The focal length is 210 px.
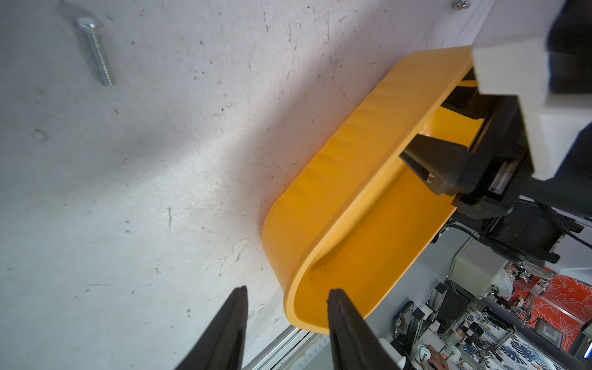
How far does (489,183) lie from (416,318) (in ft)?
2.428

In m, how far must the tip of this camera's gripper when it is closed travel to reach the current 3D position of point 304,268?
0.025

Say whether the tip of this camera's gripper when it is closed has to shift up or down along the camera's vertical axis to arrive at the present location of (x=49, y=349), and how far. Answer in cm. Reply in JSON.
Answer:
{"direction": "down", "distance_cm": 4.6}

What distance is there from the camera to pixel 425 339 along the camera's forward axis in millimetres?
854

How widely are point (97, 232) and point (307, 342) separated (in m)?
0.331

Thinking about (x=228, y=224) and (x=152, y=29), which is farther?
(x=228, y=224)

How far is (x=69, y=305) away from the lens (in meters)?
0.123

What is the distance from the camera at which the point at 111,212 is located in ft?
0.377

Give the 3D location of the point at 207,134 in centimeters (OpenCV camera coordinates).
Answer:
(-5.0, -2.7, 12.5)

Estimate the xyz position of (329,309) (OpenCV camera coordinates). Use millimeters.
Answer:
(17, 53, 93)

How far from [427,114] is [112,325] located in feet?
0.798

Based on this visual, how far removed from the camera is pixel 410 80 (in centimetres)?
14.9

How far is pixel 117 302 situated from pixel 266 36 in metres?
0.185

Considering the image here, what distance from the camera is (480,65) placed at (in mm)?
82

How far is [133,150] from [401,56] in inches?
8.51

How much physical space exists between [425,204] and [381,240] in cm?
6.3

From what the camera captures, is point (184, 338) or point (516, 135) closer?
point (516, 135)

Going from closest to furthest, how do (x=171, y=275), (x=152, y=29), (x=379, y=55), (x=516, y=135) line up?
(x=152, y=29), (x=516, y=135), (x=171, y=275), (x=379, y=55)

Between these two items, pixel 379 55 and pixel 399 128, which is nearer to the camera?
pixel 399 128

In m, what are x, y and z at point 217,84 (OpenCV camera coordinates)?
(-0.041, -0.051, 0.117)

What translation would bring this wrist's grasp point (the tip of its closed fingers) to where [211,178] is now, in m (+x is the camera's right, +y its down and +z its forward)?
(-0.052, -0.053, 0.042)

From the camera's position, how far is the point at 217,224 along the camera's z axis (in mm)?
155

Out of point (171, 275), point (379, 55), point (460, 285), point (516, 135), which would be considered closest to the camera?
point (516, 135)

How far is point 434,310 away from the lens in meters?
0.794

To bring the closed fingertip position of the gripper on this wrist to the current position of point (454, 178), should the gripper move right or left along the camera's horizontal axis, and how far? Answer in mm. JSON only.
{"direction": "right", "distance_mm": 103}

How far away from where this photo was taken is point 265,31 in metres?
0.119

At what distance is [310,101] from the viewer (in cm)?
15.4
